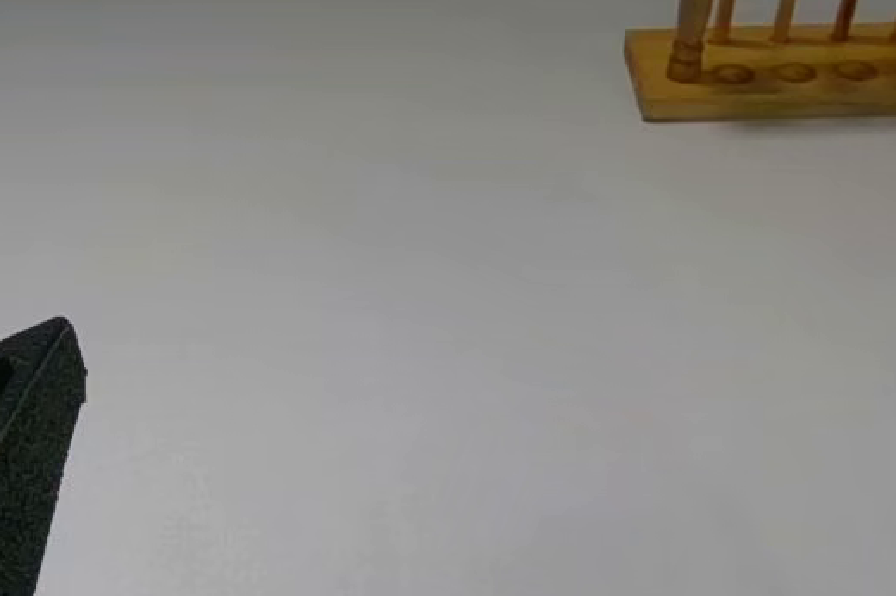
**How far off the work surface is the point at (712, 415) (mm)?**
It's 0 millimeters up.

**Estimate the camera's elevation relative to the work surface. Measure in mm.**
The camera is at 289 millimeters.

